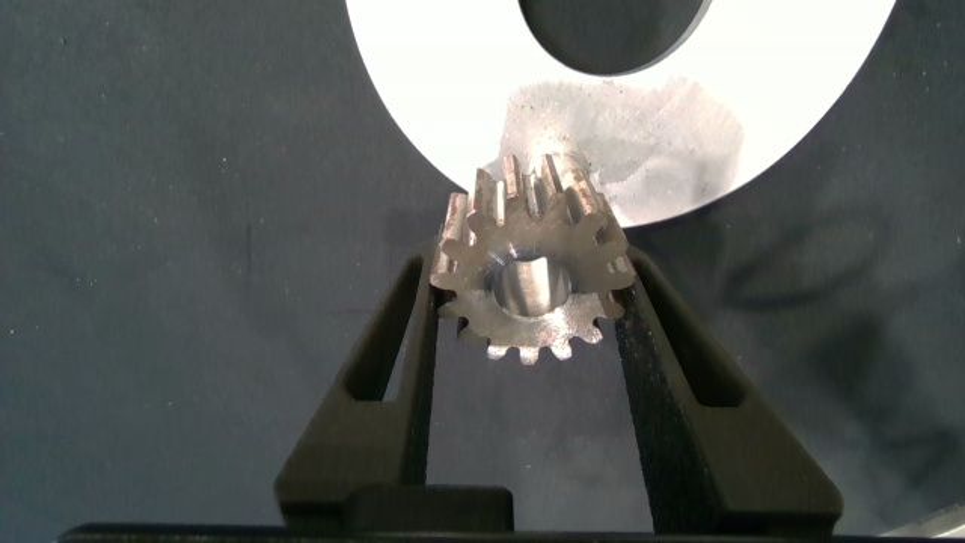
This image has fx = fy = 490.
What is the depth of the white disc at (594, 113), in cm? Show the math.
Real size ~ 12.4 cm
Endpoints: (391, 113), (825, 113)
Size in pixels = 825 - 391 = 434 px
Distance = focal length * real size / size in pixels = 490 * 12.4 / 434 = 14.0 cm
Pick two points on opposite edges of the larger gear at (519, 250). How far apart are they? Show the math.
Real size ~ 4.5 cm
Endpoints: (477, 173), (568, 340)
Size in pixels = sqrt((568 - 477)**2 + (340 - 173)**2) = 190 px
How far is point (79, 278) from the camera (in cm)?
17.5
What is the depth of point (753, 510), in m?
0.063
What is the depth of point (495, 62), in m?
0.133
